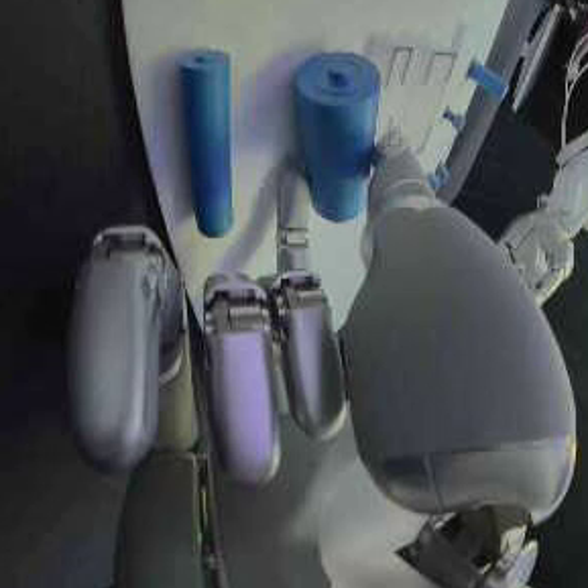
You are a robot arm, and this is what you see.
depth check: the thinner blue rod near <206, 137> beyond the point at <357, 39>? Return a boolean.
False

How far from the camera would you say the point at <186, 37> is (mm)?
62 millimetres.

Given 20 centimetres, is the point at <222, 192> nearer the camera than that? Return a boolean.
True

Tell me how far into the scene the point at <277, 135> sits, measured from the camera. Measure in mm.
109 millimetres.

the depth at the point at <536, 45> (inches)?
31.0 inches.

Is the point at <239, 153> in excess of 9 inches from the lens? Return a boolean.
False

